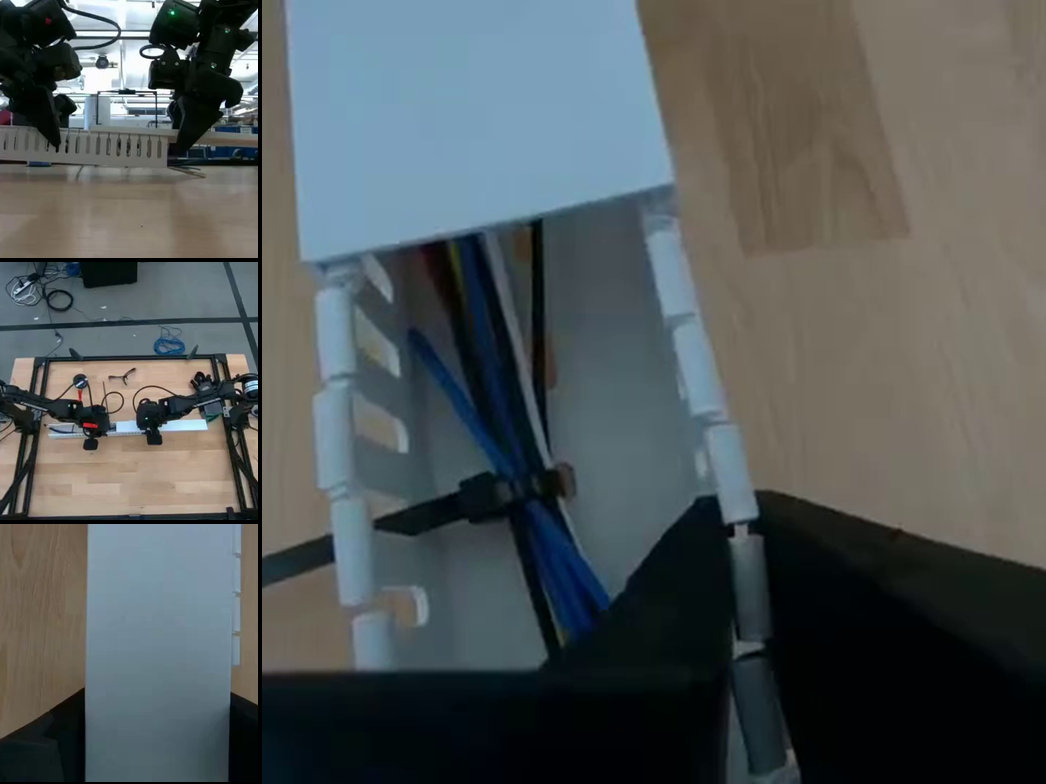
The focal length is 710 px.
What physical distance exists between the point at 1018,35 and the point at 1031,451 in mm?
117

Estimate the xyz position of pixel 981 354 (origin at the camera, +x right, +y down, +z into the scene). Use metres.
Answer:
(0.077, -0.009, 0.163)

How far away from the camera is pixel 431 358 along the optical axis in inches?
5.19

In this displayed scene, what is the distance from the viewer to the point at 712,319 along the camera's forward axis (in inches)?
6.38

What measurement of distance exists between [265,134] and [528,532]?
0.119 m

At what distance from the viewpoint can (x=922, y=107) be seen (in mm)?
181

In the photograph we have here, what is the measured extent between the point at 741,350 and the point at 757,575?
7.9cm

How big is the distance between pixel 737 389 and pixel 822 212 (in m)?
0.050

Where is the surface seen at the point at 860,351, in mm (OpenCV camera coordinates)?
(48, -9, 162)

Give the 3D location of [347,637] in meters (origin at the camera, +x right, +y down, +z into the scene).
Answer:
(-0.060, 0.048, 0.141)

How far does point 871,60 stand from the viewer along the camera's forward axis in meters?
0.184

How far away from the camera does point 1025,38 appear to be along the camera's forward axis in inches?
7.45

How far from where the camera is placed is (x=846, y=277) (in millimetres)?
167

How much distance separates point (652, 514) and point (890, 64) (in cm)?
13.5

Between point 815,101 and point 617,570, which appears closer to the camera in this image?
point 617,570

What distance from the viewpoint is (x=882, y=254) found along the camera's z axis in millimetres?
169

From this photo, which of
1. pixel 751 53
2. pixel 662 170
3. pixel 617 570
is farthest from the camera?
pixel 751 53

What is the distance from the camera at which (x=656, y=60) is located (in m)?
0.180

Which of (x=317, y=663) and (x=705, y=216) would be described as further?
(x=705, y=216)

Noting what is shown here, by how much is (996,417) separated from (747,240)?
0.234ft

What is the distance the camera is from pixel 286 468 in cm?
14.9

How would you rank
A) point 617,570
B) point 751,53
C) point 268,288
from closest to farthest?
point 617,570 < point 268,288 < point 751,53

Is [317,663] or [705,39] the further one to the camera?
[705,39]
